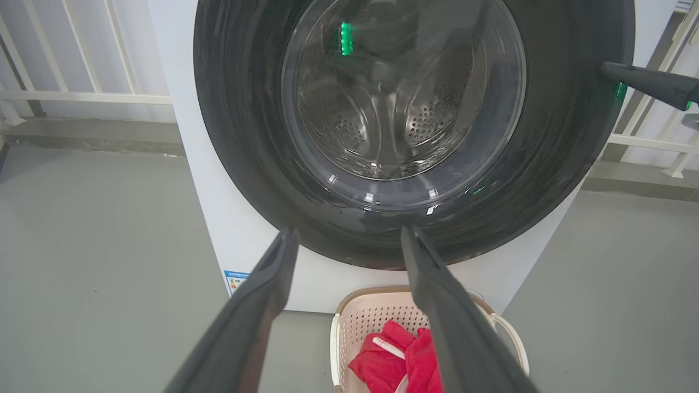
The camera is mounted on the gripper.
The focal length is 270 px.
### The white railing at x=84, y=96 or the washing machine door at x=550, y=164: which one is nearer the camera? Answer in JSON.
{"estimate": "washing machine door"}

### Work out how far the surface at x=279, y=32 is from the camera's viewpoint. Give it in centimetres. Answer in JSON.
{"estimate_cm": 28.1}

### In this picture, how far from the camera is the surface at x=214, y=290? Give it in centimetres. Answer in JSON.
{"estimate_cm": 62.0}

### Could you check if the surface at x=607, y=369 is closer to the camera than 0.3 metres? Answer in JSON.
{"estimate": false}

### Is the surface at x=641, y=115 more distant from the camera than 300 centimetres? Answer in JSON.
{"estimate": false}

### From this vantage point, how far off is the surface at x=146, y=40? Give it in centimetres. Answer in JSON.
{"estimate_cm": 91.9}

